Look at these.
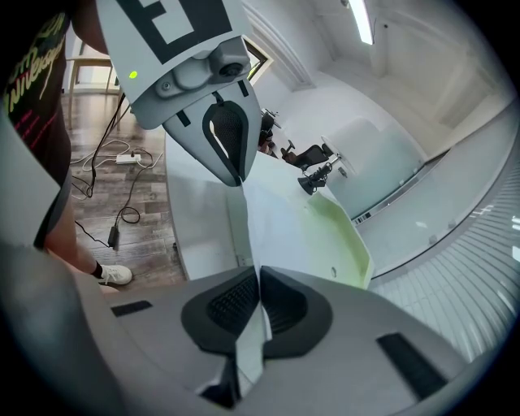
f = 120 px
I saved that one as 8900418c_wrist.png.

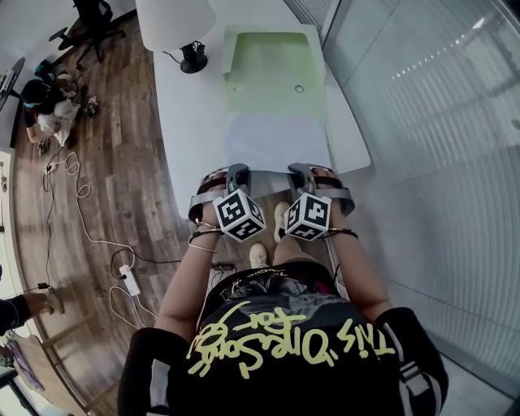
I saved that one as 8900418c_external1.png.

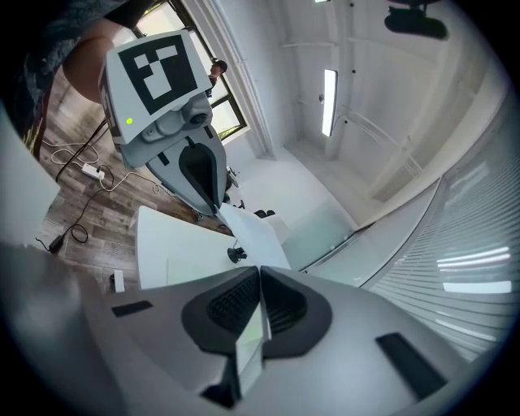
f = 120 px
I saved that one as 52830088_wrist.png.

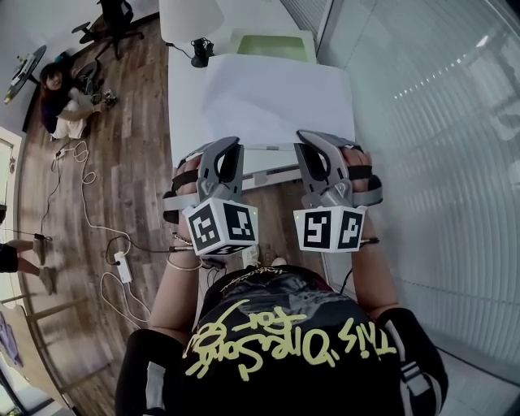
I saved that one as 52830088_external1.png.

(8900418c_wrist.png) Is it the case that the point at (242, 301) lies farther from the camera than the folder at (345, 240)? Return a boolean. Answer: false
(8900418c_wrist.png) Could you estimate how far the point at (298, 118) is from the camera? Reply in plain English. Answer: Roughly 220.6 cm from the viewpoint.
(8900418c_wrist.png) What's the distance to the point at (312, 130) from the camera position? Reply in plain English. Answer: It's roughly 207.9 cm from the lens.
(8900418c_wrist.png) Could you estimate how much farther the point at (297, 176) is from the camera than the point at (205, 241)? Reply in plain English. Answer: Around 40.5 cm deeper.
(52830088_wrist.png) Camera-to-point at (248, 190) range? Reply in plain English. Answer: About 300.1 cm from the camera.
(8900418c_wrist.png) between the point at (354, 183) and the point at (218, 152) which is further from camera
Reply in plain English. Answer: My answer is the point at (354, 183).
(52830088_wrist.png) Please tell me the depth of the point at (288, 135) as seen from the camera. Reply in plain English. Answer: 311.1 cm, roughly.
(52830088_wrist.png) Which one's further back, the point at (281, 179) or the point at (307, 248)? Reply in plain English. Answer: The point at (281, 179), I'd say.
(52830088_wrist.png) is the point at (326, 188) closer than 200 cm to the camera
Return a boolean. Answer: false
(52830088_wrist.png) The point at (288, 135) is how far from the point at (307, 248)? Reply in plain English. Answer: The distance is about 298.1 cm.
